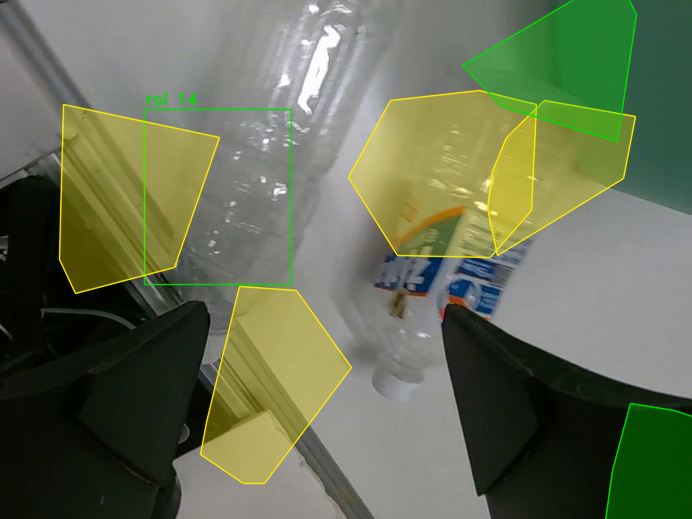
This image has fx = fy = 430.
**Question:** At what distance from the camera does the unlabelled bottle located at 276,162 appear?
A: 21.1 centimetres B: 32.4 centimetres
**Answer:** A

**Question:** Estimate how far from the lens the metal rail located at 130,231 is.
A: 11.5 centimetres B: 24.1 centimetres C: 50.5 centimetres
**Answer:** B

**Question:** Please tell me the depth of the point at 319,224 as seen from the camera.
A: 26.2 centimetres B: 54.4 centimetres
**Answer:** A

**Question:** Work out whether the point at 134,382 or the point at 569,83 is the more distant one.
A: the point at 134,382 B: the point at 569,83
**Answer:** B

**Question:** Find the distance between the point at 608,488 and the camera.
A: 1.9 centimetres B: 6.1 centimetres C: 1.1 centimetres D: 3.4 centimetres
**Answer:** B

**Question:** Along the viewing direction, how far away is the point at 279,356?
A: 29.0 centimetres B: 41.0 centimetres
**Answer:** A

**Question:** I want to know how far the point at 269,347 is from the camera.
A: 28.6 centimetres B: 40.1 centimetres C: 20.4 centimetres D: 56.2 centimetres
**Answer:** A

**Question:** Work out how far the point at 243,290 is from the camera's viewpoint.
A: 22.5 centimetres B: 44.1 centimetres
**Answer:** A

